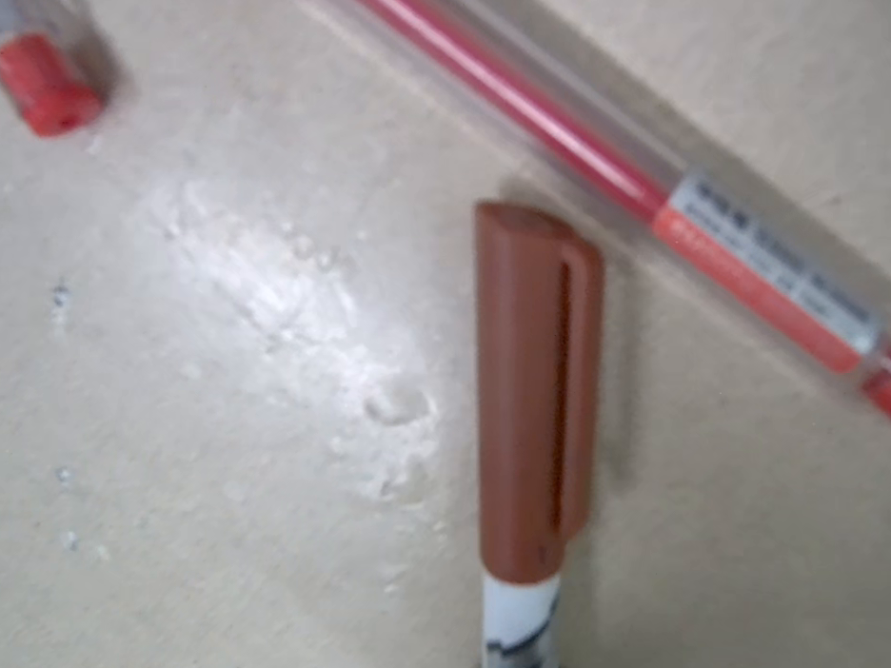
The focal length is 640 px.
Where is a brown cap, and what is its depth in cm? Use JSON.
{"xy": [540, 264], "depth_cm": 6.8}
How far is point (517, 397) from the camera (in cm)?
7.3
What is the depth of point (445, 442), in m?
0.085
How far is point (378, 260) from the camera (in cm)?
7.8
